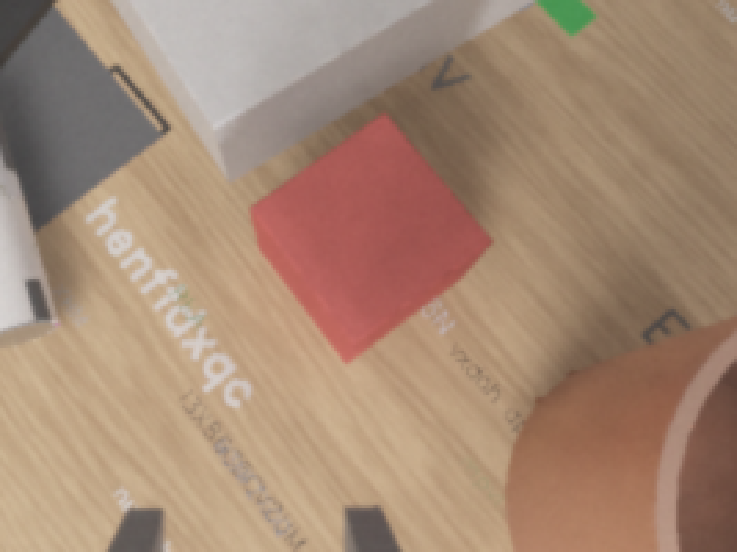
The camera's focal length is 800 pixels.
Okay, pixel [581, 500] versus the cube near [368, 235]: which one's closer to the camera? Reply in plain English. Should be pixel [581, 500].
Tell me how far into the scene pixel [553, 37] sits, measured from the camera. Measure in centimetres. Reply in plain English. I'd say 25.3 cm.
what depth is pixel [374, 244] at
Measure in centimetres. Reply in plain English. Its depth is about 19.1 cm.
